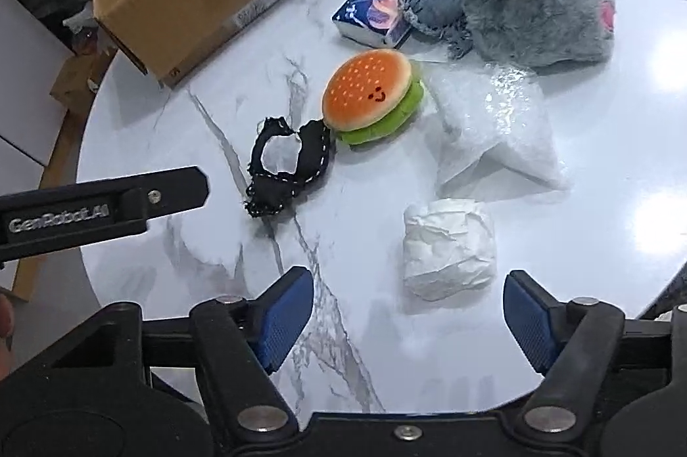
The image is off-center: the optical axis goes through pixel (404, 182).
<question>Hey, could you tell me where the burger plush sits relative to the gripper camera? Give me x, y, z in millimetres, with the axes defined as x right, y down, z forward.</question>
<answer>[-20, -36, 272]</answer>
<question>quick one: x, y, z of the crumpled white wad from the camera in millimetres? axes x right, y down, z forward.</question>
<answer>[18, 40, 220]</answer>
